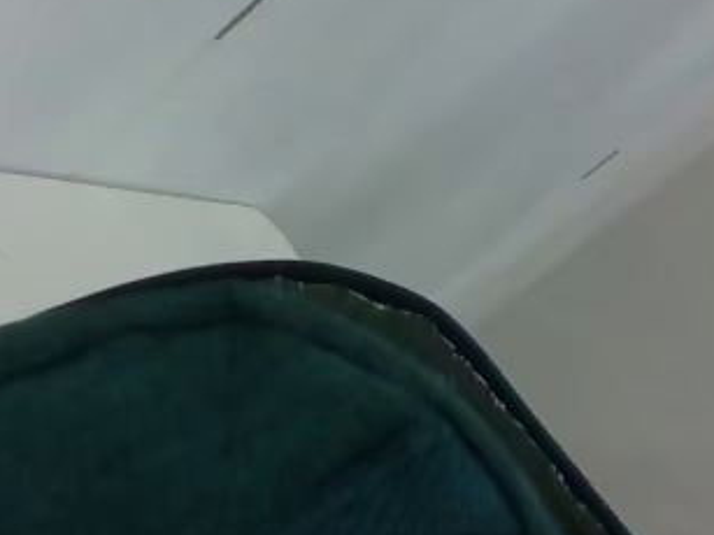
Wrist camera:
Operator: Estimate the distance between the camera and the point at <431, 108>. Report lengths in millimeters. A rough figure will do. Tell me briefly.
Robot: The point at <431, 108> is at a depth of 910 mm.
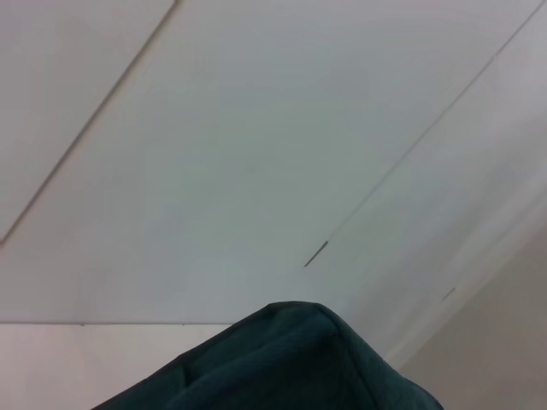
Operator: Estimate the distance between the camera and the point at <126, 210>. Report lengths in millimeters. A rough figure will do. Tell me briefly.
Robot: The point at <126, 210> is at a depth of 373 mm.
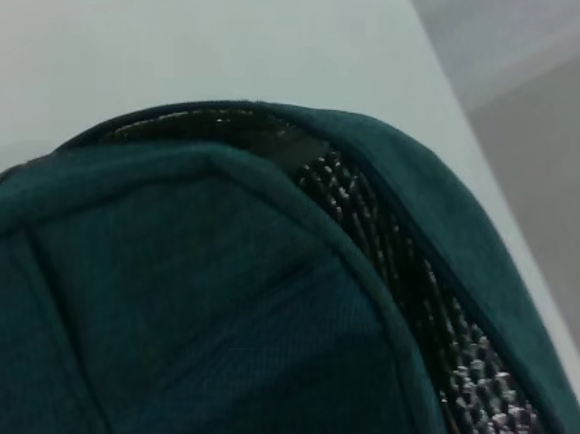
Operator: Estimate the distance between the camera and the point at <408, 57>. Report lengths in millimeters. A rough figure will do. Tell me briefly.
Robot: The point at <408, 57> is at a depth of 799 mm.
